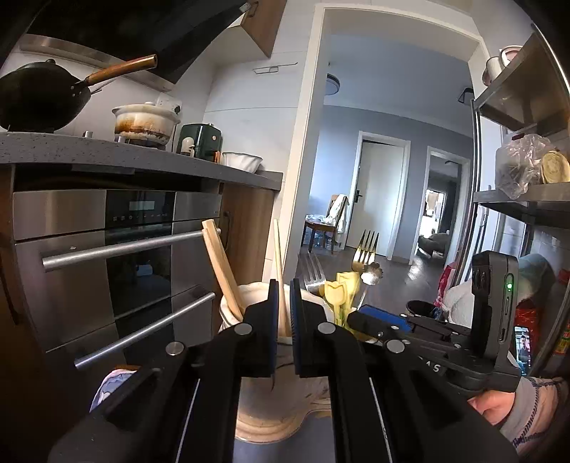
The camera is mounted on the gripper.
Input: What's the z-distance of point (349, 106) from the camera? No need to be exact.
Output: Its depth is about 327 cm.
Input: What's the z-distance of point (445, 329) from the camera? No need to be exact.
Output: Its depth is about 16 cm.
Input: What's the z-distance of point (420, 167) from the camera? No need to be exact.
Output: Its depth is about 297 cm.
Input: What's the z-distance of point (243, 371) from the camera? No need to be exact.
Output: Its depth is about 7 cm.
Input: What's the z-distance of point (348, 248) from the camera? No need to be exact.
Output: Its depth is about 360 cm.
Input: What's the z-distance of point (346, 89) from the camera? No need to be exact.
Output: Its depth is about 280 cm.
